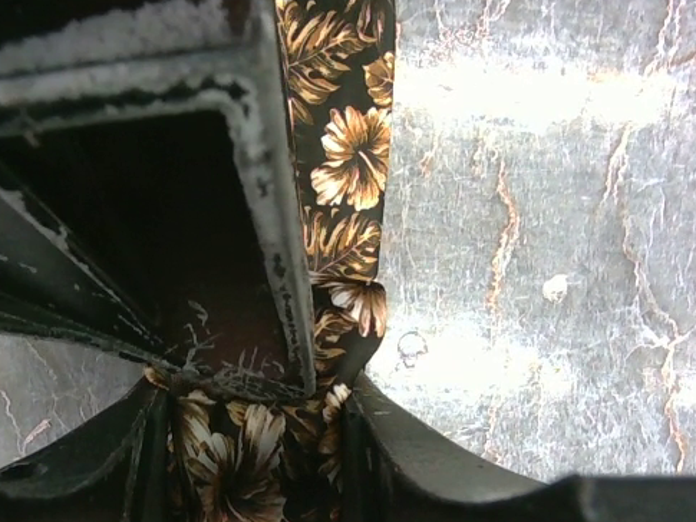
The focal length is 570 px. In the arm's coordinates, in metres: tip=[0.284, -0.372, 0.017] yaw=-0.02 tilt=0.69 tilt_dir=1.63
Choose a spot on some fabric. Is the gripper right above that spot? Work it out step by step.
Fabric: at (254, 466)
Spot straight below the gripper: (258, 363)
Error right in the image ≈ 0.002 m
Error up in the image ≈ -0.014 m
Image right, in the arm's axes = (cos(yaw), sin(yaw)) = (cos(-0.02), sin(-0.02)) = (1.000, -0.020)
Image up, in the arm's axes = (-sin(yaw), cos(yaw)) = (0.020, 1.000)
Move = error right × image right + error up × image up = 0.002 × (1.000, -0.020) + (-0.014) × (0.020, 1.000) = (0.002, -0.014) m
Goal = tip + move = (0.284, -0.372) + (0.002, -0.014) = (0.286, -0.386) m
Length of the move = √(0.002² + (-0.014)²) = 0.014 m
Lined up (within 0.02 m)? 0.014 < 0.02, so yes
